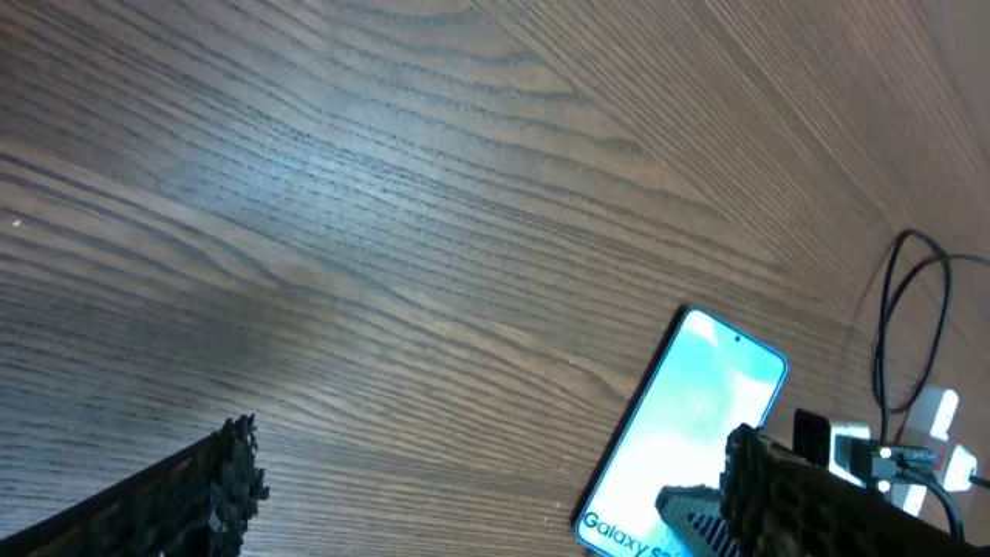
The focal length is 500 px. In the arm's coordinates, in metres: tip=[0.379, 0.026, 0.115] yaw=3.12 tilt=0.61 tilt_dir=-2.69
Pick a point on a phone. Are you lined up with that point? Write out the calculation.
Phone: pixel (720, 372)
Spot straight below the gripper: (326, 311)
Gap right in the picture ≈ 0.250 m
Gap up in the picture ≈ -0.071 m
Picture right, in the arm's axes = (cos(yaw), sin(yaw)) = (cos(3.12), sin(3.12)) = (-1.000, 0.022)
Picture up, in the arm's axes = (-sin(yaw), cos(yaw)) = (-0.022, -1.000)
Move = gap right × picture right + gap up × picture up = 0.250 × (-1.000, 0.022) + (-0.071) × (-0.022, -1.000) = (-0.248, 0.076) m
New position = tip + move = (0.379, 0.026) + (-0.248, 0.076) = (0.131, 0.102) m
Length of the move = √((-0.248)² + 0.076²) = 0.259 m
Lined up (within 0.02 m)? 0.259 ≥ 0.02, so no
